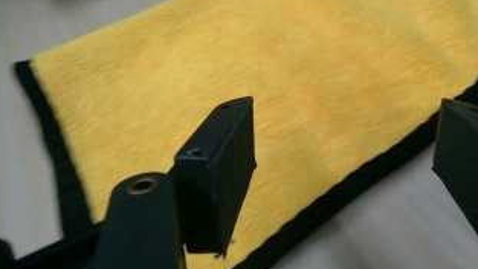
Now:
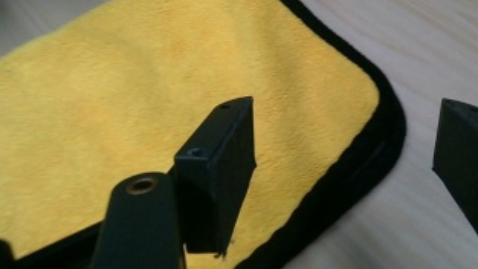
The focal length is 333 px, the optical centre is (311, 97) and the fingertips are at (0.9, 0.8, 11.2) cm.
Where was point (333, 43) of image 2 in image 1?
out of view
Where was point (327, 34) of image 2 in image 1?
out of view
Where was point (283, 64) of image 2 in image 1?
out of view
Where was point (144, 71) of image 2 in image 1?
out of view
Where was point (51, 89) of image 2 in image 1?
out of view
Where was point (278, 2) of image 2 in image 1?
out of view
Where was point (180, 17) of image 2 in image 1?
out of view
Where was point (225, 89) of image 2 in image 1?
out of view
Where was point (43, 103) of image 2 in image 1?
[261, 3]
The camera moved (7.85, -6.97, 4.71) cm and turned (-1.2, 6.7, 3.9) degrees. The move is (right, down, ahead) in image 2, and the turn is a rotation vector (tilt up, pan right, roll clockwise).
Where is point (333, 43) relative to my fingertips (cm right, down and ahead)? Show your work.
Match in image 1: out of view, so can't triangulate
Depth ≈ 19.4 cm
Right of the camera = (x - centre x) · depth / focal length = (333 - 311) · 19.4 / 333 = 1.3 cm
Down from the camera = (y - centre y) · depth / focal length = (43 - 97) · 19.4 / 333 = -3.1 cm
From the fingertips = (right, down, depth) - fingertips = (1.3, -3.1, 19.4) - (0.9, 0.8, 11.2) = (0.4, -3.9, 8.2) cm
Between the fingers? no
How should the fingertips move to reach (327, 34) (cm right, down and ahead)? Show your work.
Match in image 1: out of view, so can't triangulate
Depth ≈ 19.6 cm
Right of the camera = (x - centre x) · depth / focal length = (327 - 311) · 19.6 / 333 = 0.9 cm
Down from the camera = (y - centre y) · depth / focal length = (34 - 97) · 19.6 / 333 = -3.7 cm
From the fingertips = (right, down, depth) - fingertips = (0.9, -3.7, 19.6) - (0.9, 0.8, 11.2) = (0.0, -4.5, 8.4) cm
Between the fingers? no
